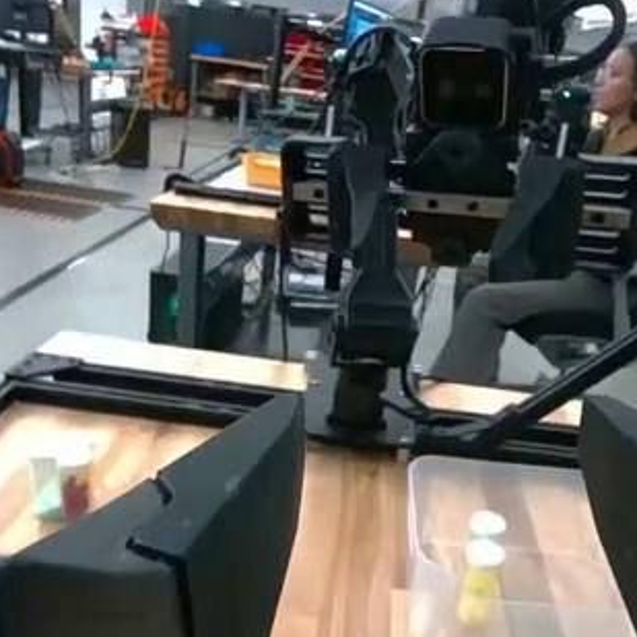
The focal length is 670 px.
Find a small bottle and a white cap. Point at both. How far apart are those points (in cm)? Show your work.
Small bottle: pixel (479, 594), depth ~ 46.2 cm
White cap: pixel (487, 524), depth ~ 50.0 cm
Offset in the image plane ~ 3.9 cm
Depth offset = 50.0 - 46.2 = 3.8 cm
Distance = sqrt(offset in the image plane**2 + depth offset**2) = sqrt(3.9**2 + 3.8**2) = 5.4 cm
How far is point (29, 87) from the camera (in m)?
4.825
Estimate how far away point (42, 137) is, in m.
5.123
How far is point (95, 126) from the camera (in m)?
5.264
